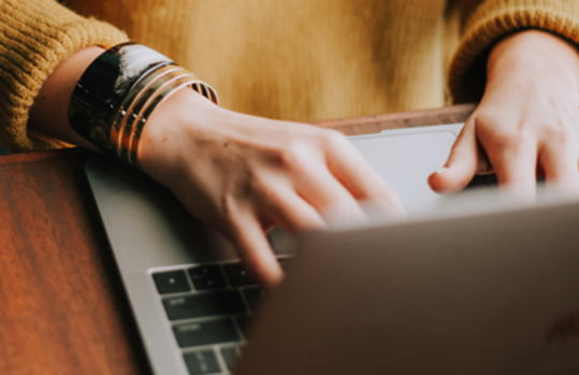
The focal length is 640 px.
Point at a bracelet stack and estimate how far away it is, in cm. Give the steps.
Pixel: (126, 97)
Opposite edges: (76, 131), (174, 63)
Apparent span = sqrt((174 - 76)^2 + (131 - 63)^2) = 119 px
Real span ≈ 6.4 cm
Depth = focal length * real span / apparent span = 640 * 6.4 / 119 = 34.4 cm
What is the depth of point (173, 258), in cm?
29.7
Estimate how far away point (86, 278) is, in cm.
29.1
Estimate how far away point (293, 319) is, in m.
0.215
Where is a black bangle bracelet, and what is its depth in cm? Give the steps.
Pixel: (110, 88)
Opposite edges: (76, 131), (143, 45)
Apparent span = sqrt((143 - 76)^2 + (131 - 45)^2) = 109 px
Real span ≈ 5.9 cm
Depth = focal length * real span / apparent span = 640 * 5.9 / 109 = 34.6 cm
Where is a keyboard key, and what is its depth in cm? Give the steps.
Pixel: (204, 305)
Opposite edges: (164, 308), (242, 301)
Apparent span = sqrt((242 - 164)^2 + (308 - 301)^2) = 78 px
Real span ≈ 3.4 cm
Depth = focal length * real span / apparent span = 640 * 3.4 / 78 = 27.9 cm
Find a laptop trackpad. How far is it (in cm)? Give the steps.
Pixel: (408, 162)
Opposite edges: (351, 139), (432, 172)
Apparent span = sqrt((432 - 351)^2 + (172 - 139)^2) = 87 px
Real span ≈ 5.1 cm
Depth = focal length * real span / apparent span = 640 * 5.1 / 87 = 37.5 cm
